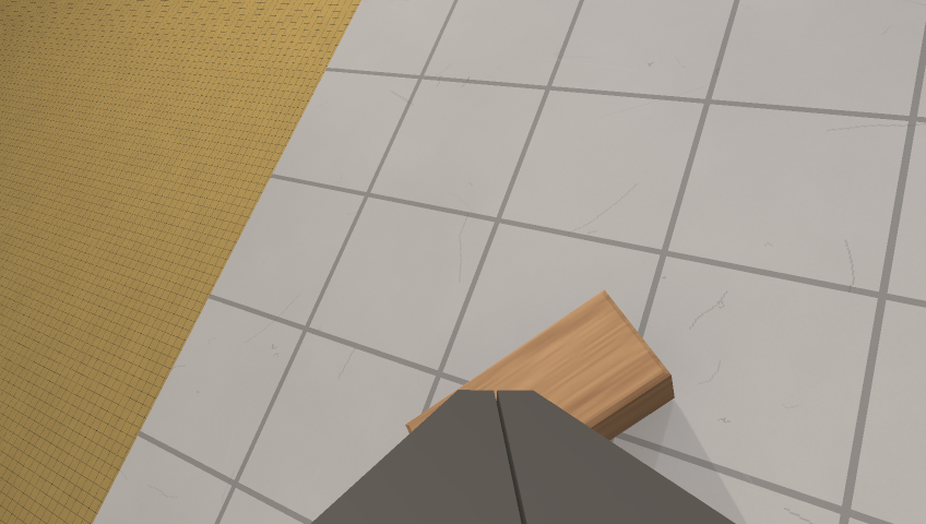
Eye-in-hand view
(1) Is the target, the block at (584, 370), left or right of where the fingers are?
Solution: right
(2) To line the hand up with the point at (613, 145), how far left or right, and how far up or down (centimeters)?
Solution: 5.1 cm to the right, then 3.2 cm up
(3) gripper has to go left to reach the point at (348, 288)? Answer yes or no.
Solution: yes
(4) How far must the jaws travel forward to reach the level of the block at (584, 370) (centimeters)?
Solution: ~3.3 cm
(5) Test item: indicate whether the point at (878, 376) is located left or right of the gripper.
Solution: right
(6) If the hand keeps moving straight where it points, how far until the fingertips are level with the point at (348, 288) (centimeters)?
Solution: ~11.1 cm
